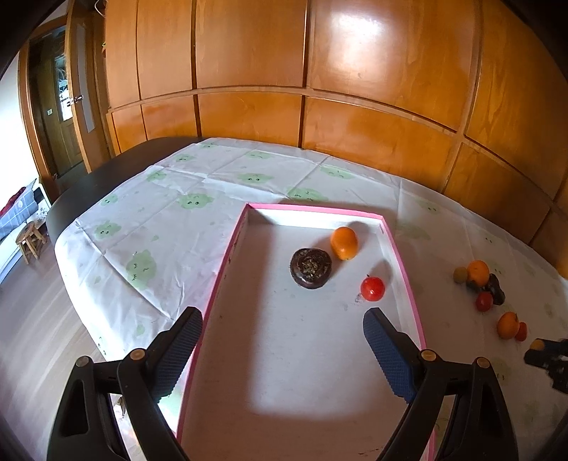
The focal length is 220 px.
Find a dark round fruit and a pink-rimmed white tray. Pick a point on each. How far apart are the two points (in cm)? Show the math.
Dark round fruit: at (311, 268), depth ≈ 21.0 cm
Pink-rimmed white tray: at (227, 255), depth ≈ 21.7 cm
Difference in the image plane ≈ 8.4 cm
Depth difference = 21.7 − 21.0 = 0.7 cm
Distance = √(difference in the image plane² + depth difference²) = √(8.4² + 0.7²) = 8.4 cm
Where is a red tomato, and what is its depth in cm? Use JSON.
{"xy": [373, 288], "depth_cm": 19.8}
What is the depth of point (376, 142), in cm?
43.7
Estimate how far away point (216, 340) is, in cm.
17.5
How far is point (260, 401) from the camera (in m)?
0.140
